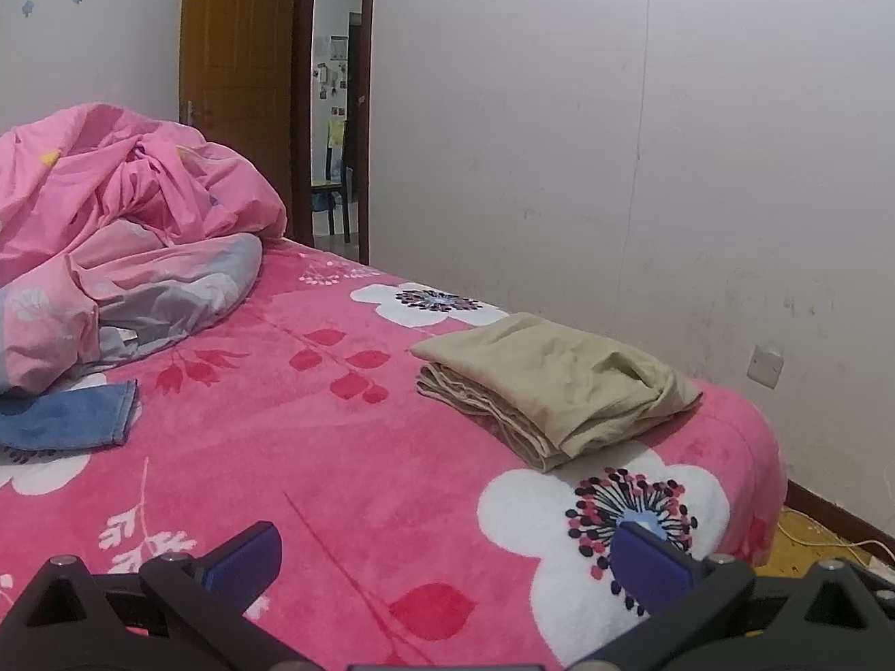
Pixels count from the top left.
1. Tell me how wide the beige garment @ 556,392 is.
about 26.0 centimeters
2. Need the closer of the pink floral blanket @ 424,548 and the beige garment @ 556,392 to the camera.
the pink floral blanket
